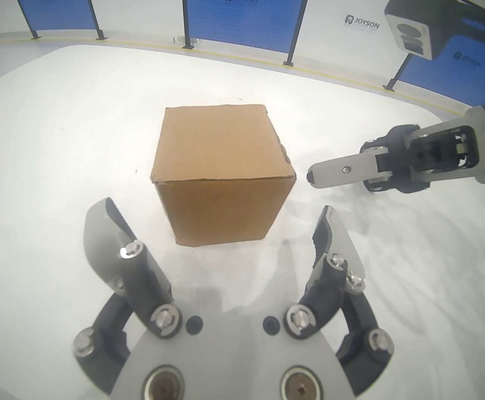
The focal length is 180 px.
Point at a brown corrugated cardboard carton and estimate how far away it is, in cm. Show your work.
Location: (222, 174)
Edge pixels: (151, 180), (291, 166)
Size in pixels = √((291 − 151)² + (180 − 166)²) = 141 px
True size ≈ 7.8 cm
Distance from the camera = focal length × true size ÷ size in pixels = 180 × 7.8 ÷ 141 = 10.0 cm
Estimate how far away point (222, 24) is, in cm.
226.5
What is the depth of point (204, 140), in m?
0.116
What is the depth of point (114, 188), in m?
0.185
